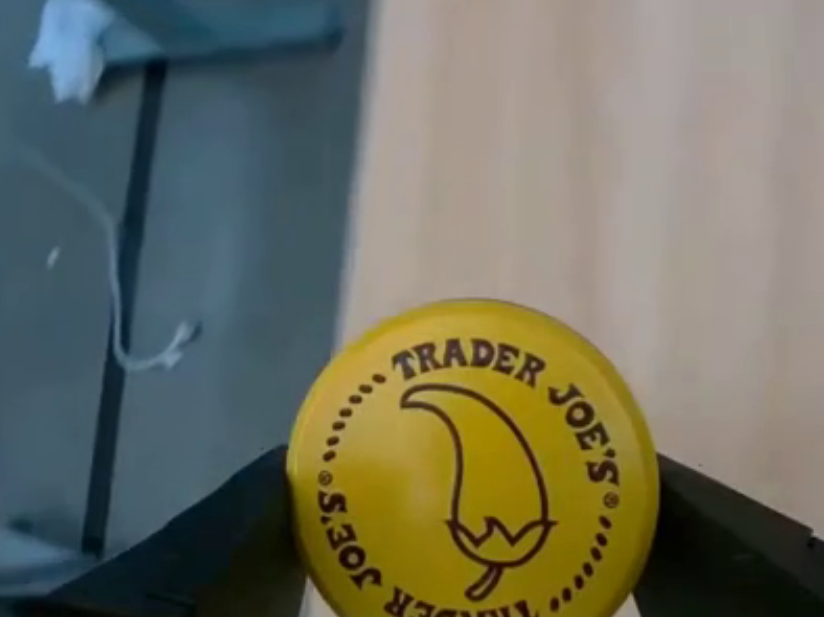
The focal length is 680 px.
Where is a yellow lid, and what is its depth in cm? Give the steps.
Position in the image: (473, 461)
Edge pixels: (293, 502), (656, 472)
Size in pixels = √((656 - 293)² + (502 - 472)²) = 364 px
Actual size ≈ 4.5 cm
Distance = focal length · actual size / size in pixels = 680 · 4.5 / 364 = 8.4 cm
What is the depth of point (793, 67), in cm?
20.4
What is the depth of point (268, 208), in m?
1.42
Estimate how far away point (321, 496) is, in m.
0.09
